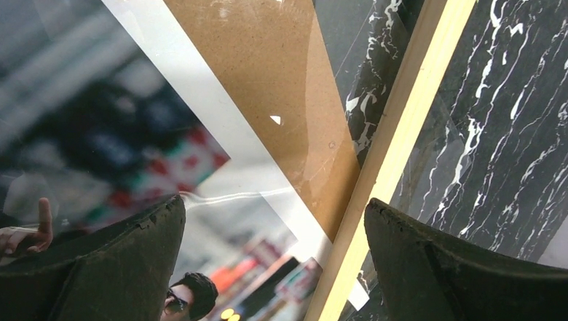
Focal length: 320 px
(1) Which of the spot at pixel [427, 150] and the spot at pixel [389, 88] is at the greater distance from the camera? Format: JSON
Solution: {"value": "spot at pixel [427, 150]"}
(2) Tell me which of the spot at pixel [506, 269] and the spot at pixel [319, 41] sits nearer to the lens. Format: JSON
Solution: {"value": "spot at pixel [506, 269]"}
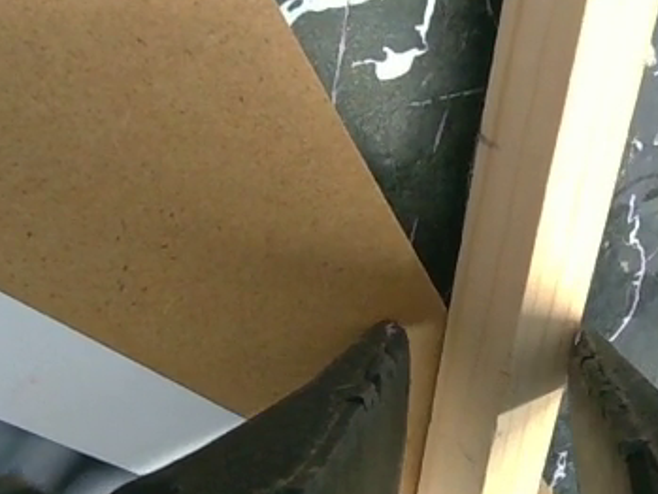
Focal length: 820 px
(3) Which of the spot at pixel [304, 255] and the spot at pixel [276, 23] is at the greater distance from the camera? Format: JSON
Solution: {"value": "spot at pixel [304, 255]"}
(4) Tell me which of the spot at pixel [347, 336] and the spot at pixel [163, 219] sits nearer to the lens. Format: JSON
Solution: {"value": "spot at pixel [163, 219]"}
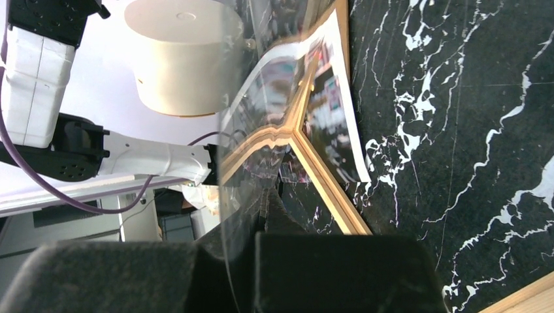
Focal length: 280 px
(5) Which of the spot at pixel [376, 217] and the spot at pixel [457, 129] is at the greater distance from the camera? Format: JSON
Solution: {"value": "spot at pixel [376, 217]"}
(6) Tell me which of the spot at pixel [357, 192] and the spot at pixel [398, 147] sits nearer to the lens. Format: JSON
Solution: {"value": "spot at pixel [398, 147]"}
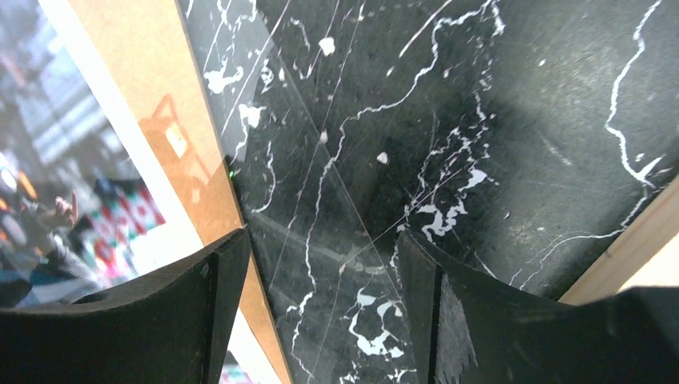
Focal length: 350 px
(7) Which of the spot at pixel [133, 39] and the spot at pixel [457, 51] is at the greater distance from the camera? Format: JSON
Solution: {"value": "spot at pixel [133, 39]"}
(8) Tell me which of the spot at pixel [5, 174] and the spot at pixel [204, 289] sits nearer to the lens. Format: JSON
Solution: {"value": "spot at pixel [204, 289]"}
